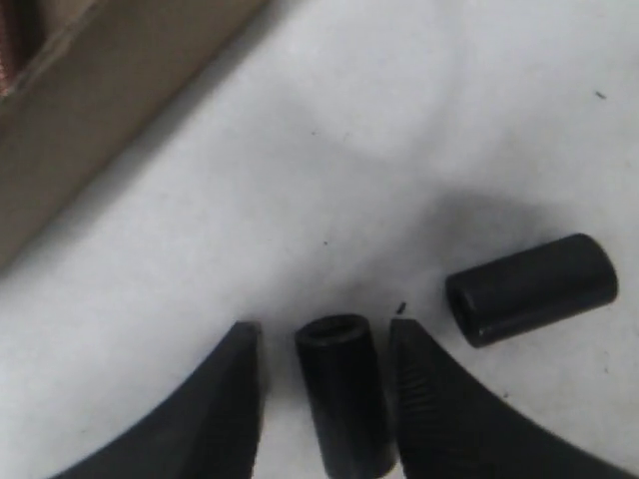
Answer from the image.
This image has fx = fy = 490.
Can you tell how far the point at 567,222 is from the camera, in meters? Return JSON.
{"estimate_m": 0.119}
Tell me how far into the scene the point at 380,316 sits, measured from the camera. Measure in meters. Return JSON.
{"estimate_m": 0.118}
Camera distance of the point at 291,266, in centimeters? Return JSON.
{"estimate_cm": 11.5}
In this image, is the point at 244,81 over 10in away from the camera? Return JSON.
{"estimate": false}
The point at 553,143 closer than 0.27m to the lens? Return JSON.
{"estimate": true}
